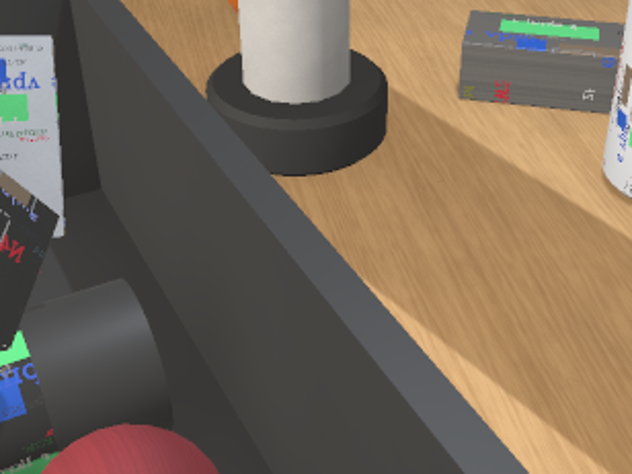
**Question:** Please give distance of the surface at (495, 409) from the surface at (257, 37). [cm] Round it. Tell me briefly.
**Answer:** 23cm

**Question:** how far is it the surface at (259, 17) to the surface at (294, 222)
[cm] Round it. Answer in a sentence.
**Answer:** My estimate is 23cm.

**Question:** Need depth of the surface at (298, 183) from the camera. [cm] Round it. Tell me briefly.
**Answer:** Around 53cm.

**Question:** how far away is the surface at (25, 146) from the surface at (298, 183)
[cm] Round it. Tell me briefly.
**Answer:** About 21cm, straight-line.

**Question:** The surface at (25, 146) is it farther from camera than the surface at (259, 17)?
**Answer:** Nope

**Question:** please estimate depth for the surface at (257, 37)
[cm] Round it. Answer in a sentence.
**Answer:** The camera is 51cm from the surface at (257, 37).

